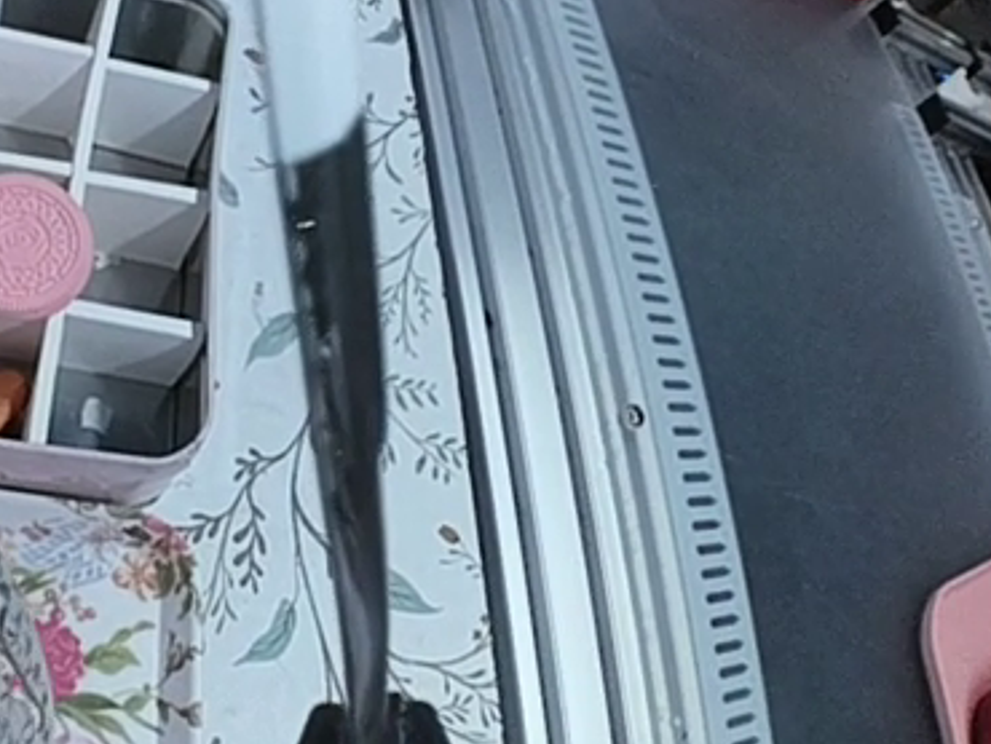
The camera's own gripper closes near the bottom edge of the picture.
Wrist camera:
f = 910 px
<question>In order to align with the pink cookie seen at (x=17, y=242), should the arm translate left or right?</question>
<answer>left</answer>
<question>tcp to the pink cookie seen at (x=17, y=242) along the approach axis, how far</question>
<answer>16 cm</answer>
